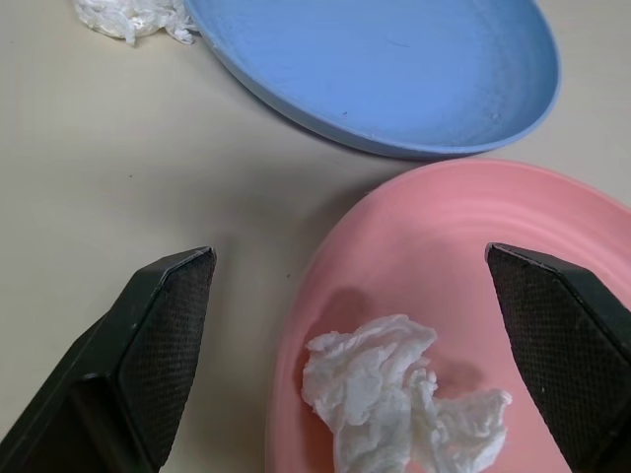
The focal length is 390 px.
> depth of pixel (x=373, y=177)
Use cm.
That's 17.1 cm.
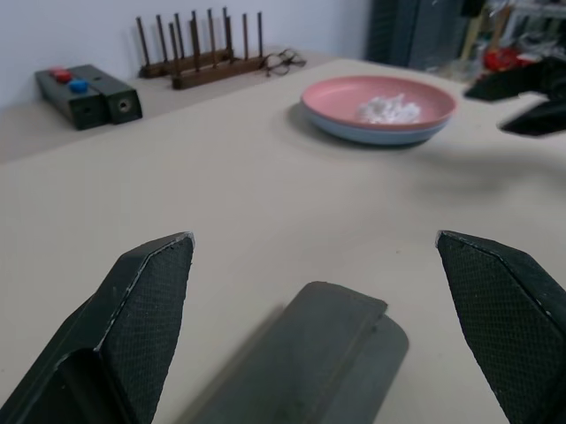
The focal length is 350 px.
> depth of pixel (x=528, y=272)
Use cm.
That's 7.0 cm.
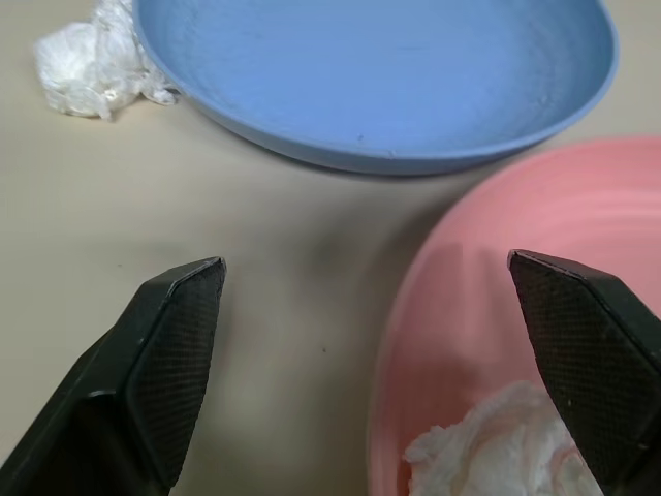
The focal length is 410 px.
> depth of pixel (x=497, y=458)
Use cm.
That's 8.8 cm.
